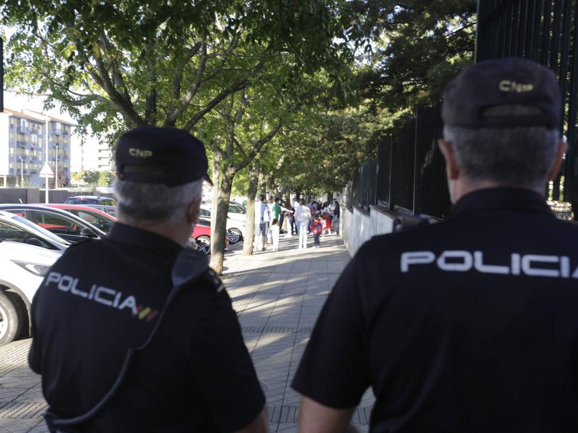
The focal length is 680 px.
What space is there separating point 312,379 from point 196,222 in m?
0.79

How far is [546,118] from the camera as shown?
4.88 feet

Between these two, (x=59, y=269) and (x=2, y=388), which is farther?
(x=2, y=388)

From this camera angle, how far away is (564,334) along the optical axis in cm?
136

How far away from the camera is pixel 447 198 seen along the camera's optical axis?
549cm

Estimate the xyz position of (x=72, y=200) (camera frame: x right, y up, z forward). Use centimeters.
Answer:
(-1011, 75, 3215)

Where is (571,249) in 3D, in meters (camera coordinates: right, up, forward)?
(0.59, -0.07, 1.42)

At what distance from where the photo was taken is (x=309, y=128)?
785 inches

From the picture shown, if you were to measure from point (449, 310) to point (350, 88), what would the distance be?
25.8ft

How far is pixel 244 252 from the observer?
70.2 ft

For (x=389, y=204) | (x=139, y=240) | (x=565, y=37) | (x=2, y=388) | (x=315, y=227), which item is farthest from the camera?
(x=315, y=227)

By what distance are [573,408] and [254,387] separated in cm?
83

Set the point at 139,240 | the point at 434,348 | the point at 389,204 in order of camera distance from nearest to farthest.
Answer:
the point at 434,348 → the point at 139,240 → the point at 389,204

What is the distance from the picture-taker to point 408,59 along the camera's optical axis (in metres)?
15.4

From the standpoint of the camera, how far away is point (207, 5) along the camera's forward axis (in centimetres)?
747

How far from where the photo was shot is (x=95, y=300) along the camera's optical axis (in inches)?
74.3

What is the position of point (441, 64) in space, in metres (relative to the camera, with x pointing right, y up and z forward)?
(2.87, 2.86, 12.71)

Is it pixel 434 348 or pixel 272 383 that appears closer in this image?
pixel 434 348

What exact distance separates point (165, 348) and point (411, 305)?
2.26 feet

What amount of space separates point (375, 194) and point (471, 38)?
13.9 ft

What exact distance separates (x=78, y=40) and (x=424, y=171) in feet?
13.5

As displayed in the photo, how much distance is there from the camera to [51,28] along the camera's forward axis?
285 inches

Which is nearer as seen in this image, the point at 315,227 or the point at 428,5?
the point at 428,5
